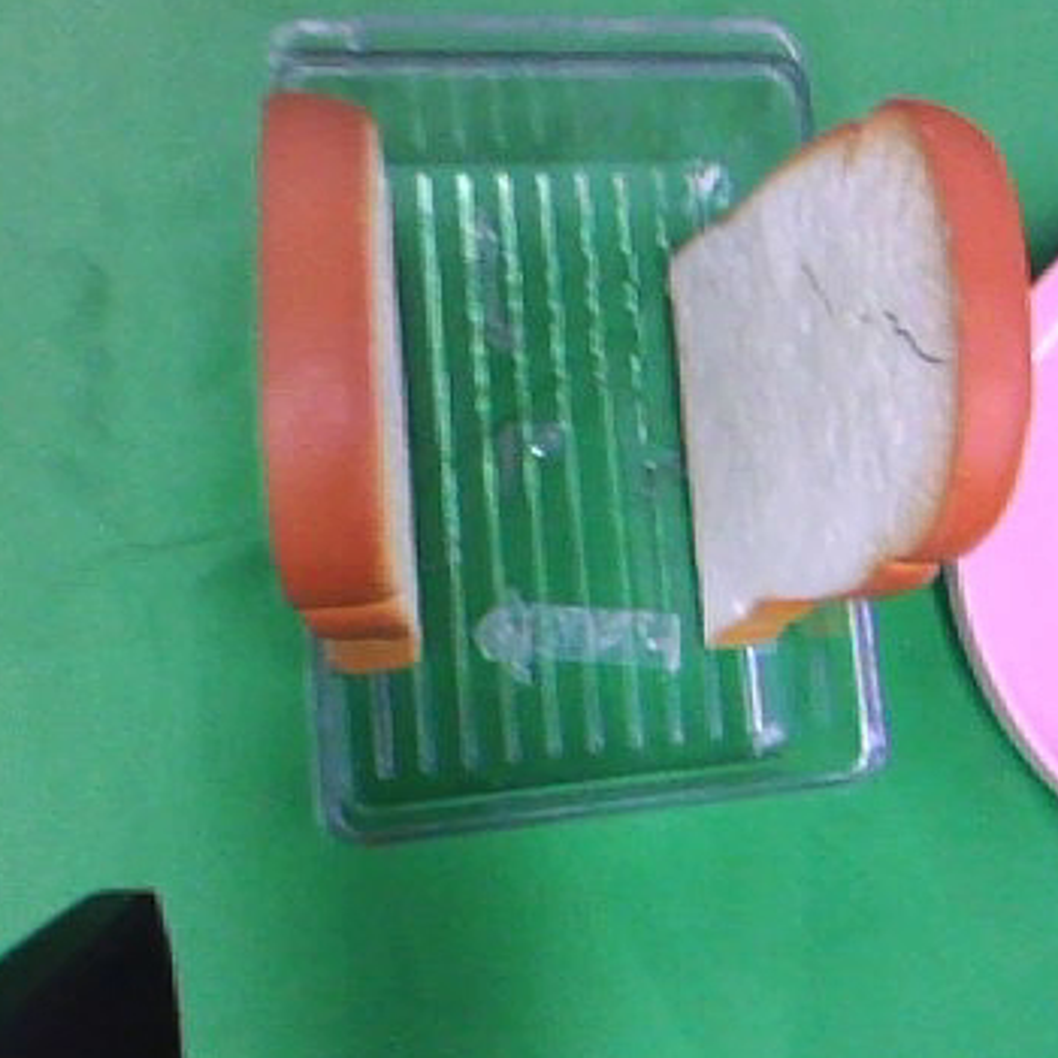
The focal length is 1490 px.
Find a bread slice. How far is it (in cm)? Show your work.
Pixel: (853, 306)
Edge pixels: (835, 130), (878, 594)
Apparent size = sqrt((878 - 835)^2 + (594 - 130)^2) = 466 px
Actual size ≈ 10.0 cm
Distance from the camera = focal length * actual size / apparent size = 1490 * 10.0 / 466 = 32.0 cm
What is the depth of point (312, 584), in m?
0.265
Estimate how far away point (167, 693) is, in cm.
36.9
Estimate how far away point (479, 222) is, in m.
0.403
